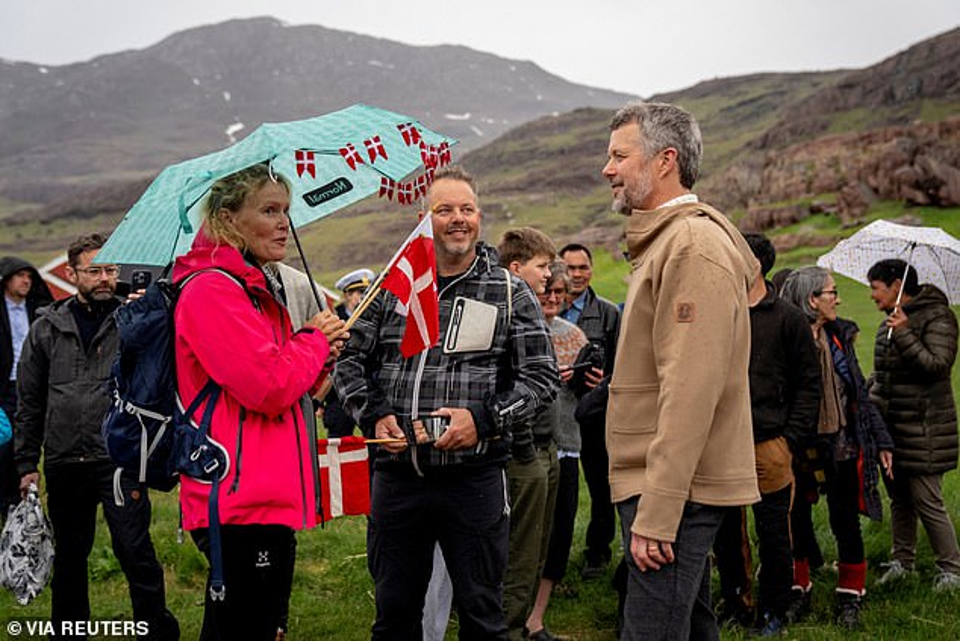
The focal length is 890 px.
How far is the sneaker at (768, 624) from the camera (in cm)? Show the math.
Opposite edges: (752, 624), (786, 624)
Actual size across the line of sight ~ 22.1 cm
Size in the image = 786 - 752 = 34 px
Distance = focal length * actual size / size in the image = 890 * 22.1 / 34 = 578.5 cm
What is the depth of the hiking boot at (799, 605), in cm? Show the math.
Opposite edges: (803, 589), (797, 622)
Actual size across the line of sight ~ 23.2 cm
Size in the image = sqrt((803 - 797)**2 + (622 - 589)**2) = 34 px
Distance = focal length * actual size / size in the image = 890 * 23.2 / 34 = 607.3 cm
